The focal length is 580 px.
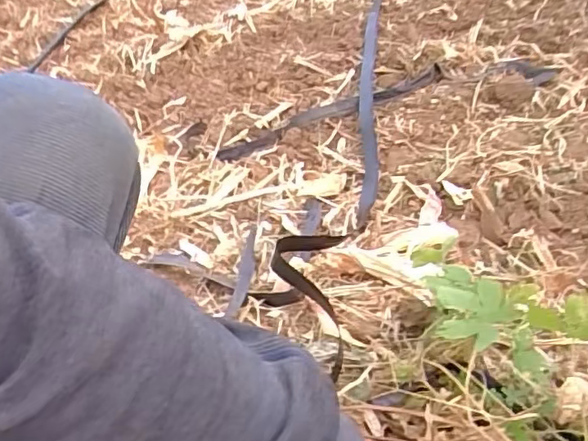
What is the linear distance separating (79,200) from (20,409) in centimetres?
11.6

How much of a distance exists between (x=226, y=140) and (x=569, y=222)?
2.345ft

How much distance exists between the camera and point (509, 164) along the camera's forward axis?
1071mm

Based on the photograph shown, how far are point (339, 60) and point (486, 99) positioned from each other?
0.428m

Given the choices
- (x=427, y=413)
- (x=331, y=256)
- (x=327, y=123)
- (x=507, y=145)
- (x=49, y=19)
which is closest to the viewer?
(x=427, y=413)

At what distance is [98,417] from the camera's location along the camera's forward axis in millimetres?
276

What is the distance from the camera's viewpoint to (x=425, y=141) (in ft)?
3.832

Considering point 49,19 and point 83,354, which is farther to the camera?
point 49,19

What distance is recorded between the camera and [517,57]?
1419 millimetres

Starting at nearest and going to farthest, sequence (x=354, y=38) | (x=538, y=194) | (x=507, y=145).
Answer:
(x=538, y=194) → (x=507, y=145) → (x=354, y=38)

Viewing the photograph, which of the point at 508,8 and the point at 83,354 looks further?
the point at 508,8

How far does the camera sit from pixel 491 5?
6.037 feet

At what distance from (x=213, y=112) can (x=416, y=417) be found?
38.81 inches

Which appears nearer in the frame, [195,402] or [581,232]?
[195,402]

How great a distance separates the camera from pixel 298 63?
1488mm

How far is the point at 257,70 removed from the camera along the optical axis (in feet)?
5.008

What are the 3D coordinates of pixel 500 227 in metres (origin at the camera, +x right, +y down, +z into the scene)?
(0.353, 0.013, 0.983)

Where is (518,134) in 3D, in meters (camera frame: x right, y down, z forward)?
(0.461, -0.176, 1.173)

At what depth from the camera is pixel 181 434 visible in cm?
31.5

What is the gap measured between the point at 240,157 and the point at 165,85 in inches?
16.45

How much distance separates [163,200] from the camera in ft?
3.411

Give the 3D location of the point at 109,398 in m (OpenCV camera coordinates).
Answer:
(-0.089, 0.086, 0.279)

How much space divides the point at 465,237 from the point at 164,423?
2.452 ft
